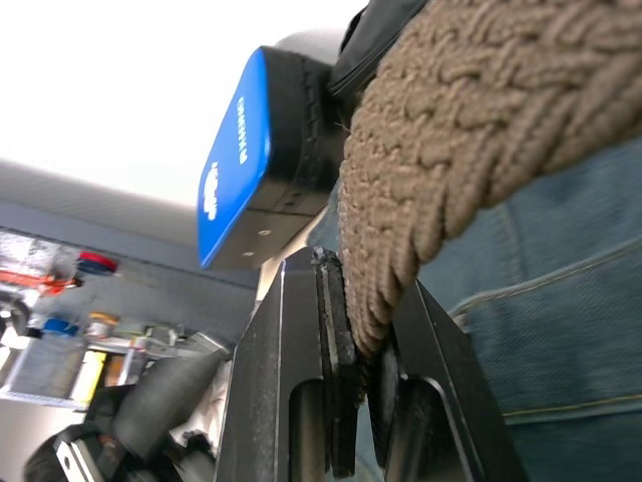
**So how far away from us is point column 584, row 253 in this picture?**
about 14.3 centimetres

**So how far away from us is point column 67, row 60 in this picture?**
about 57.2 centimetres

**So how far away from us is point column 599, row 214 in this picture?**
about 14.2 centimetres

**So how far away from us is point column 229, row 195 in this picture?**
about 51.0 centimetres

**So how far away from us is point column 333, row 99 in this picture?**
about 45.3 centimetres

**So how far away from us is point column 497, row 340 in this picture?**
about 17.0 centimetres

